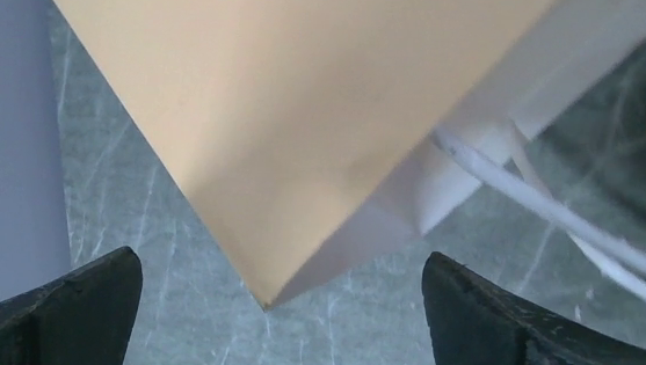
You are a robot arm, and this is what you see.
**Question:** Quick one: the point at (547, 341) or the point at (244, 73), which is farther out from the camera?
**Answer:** The point at (244, 73).

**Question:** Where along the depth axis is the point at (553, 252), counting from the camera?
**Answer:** 7.7 in.

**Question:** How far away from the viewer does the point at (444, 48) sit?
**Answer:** 3.9 in.

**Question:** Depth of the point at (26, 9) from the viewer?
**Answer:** 15.4 in.

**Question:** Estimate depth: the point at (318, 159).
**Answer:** 4.6 in.

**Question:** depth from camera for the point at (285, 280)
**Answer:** 5.0 in.

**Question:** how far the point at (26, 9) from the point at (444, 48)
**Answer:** 16.0 in.

